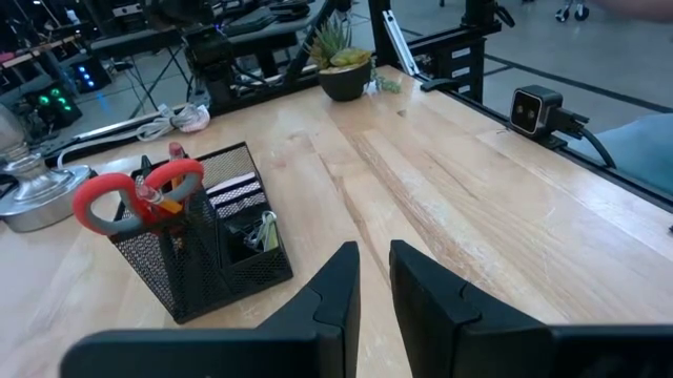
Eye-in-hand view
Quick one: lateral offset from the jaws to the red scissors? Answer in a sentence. The sideways correction needed to align the end effector with the red scissors is 4.0 inches to the left.
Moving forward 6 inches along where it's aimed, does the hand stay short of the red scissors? Nope
